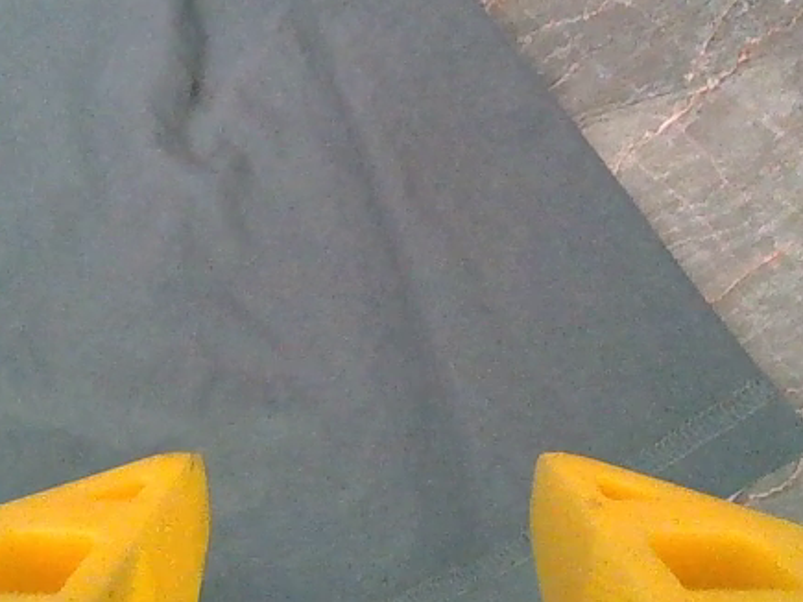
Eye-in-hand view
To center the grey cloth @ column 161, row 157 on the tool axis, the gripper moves 7.6 centimetres to the left and 2.4 centimetres down.
